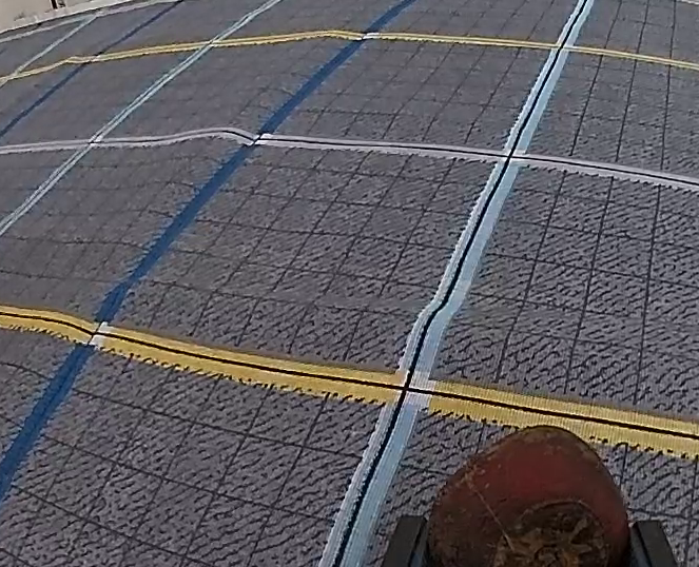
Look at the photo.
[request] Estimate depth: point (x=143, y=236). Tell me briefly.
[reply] Estimated at 22.6 centimetres.
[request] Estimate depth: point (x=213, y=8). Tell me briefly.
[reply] Estimated at 43.3 centimetres.
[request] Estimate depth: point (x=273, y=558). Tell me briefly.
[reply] Estimated at 12.8 centimetres.
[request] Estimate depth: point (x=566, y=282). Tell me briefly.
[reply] Estimated at 17.0 centimetres.
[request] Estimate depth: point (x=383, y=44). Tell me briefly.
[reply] Estimated at 31.8 centimetres.
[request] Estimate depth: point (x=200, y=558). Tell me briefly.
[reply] Estimated at 13.1 centimetres.
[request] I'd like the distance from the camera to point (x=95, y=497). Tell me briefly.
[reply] Maybe 14.9 centimetres.
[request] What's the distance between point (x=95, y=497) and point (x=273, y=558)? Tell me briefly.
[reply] ~5.3 centimetres
